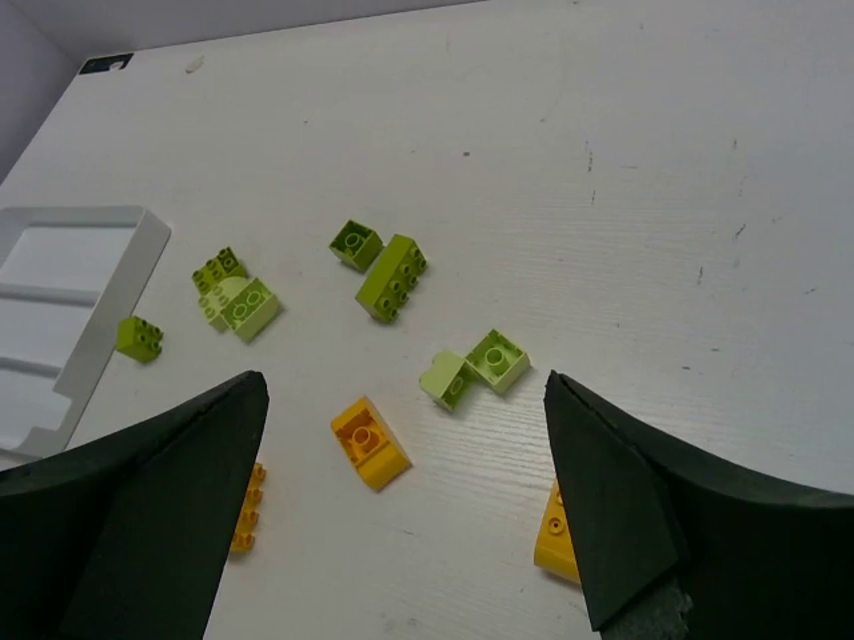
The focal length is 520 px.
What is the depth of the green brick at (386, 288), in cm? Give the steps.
Real size ≈ 6.8 cm
Opposite edges: (370, 315), (414, 242)
Size in the image = √((414 - 370)² + (315 - 242)²) = 85 px
Depth = focal length × real size / size in the image = 520 × 6.8 / 85 = 41.6 cm
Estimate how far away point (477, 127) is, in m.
0.488
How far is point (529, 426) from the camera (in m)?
0.351
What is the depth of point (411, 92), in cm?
53.9
